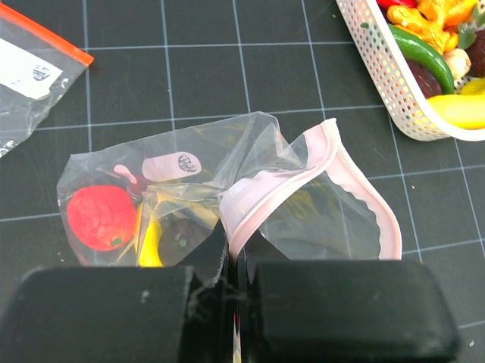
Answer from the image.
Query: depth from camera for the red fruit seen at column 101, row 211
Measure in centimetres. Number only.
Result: 34.7
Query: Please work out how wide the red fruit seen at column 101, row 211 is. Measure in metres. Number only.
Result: 0.079
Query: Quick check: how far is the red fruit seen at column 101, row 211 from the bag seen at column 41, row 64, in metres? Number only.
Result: 0.197
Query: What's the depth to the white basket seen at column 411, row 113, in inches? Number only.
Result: 15.2
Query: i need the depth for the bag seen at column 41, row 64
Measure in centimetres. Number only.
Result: 36.1
